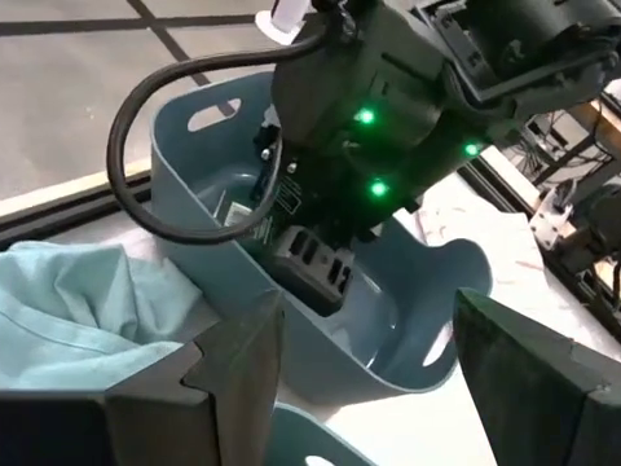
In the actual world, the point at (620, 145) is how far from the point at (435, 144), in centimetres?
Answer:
146.4 centimetres
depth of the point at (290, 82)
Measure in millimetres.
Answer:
215 millimetres
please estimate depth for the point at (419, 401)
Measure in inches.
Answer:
15.4 inches
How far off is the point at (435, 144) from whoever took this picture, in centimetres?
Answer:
23.5 centimetres
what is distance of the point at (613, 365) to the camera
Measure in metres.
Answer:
0.063 metres
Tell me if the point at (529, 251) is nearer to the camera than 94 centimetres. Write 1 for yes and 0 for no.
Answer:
1
